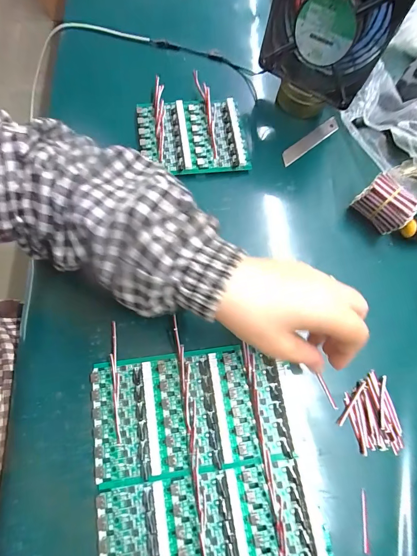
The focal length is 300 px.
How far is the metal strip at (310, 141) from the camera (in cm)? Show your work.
Endpoints: (283, 161), (337, 121)
Actual span ≈ 8.3 cm
Span in pixels = √((337 - 283)² + (161 - 121)²) = 67 px
Depth = focal length · actual span / span in pixels = 300 · 8.3 / 67 = 37.2 cm
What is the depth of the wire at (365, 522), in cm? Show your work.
Endpoints: (362, 488), (366, 555)
Actual span ≈ 5.7 cm
Span in pixels = √((366 - 362)² + (555 - 488)²) = 67 px
Depth = focal length · actual span / span in pixels = 300 · 5.7 / 67 = 25.5 cm
